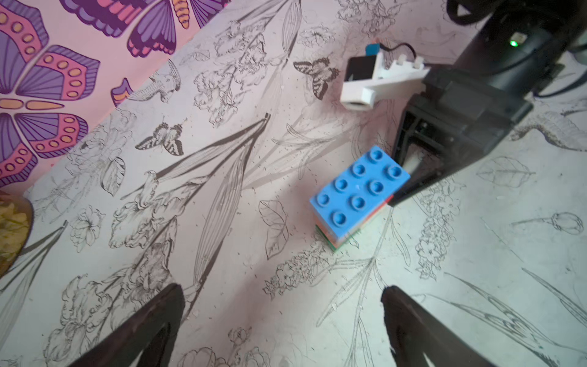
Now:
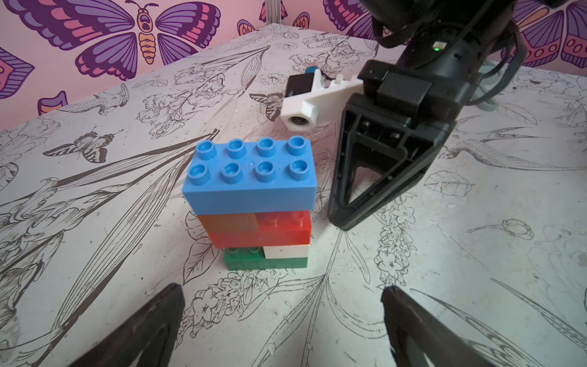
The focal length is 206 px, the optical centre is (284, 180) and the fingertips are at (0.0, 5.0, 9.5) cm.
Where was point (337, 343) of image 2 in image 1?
[381, 307]
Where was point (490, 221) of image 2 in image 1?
[539, 214]
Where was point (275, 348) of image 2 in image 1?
[337, 306]
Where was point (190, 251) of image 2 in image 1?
[267, 235]
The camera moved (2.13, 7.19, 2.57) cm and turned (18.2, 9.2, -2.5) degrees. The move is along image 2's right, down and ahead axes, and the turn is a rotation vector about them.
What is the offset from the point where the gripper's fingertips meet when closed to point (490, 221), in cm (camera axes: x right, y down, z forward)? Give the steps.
Same point in image 1: (539, 214)
Lens distortion: small
With the camera's turn undone = (539, 214) rotated by (-18.2, -9.2, 2.5) degrees = (487, 285)
Shift in y = 285 - 221 = 64 px
Pixels from centre = 285 - 180 = 105 px
Depth = (focal length * move down - pixels from centre * move ahead) / shift = (206 * 7.19 - 105 * 2.57) / 64 = (1481.14 - 269.85) / 64 = 1211.29 / 64 = 18.9 cm
Right of the camera ≈ 19.0 cm
Down from the camera ≈ 3.5 cm
Offset = (right, down, depth) - fingertips = (19.0, 3.5, 18.9) - (0.0, 5.0, 9.5) = (19.0, -1.5, 9.4) cm
Between the fingers? no
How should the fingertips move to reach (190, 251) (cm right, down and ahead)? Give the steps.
Same point in image 1: (267, 235)
Lens distortion: small
With the camera's turn undone = (267, 235) rotated by (-18.2, -9.2, 2.5) degrees = (223, 316)
Shift in y = 316 - 251 = 65 px
Pixels from centre = 316 - 180 = 136 px
Depth = (focal length * move down - pixels from centre * move ahead) / shift = (206 * 7.19 - 136 * 2.57) / 65 = (1481.14 - 349.52) / 65 = 1131.62 / 65 = 17.4 cm
Right of the camera ≈ -7.9 cm
Down from the camera ≈ 5.6 cm
Offset = (right, down, depth) - fingertips = (-7.9, 5.6, 17.4) - (0.0, 5.0, 9.5) = (-7.9, 0.6, 7.9) cm
Between the fingers? no
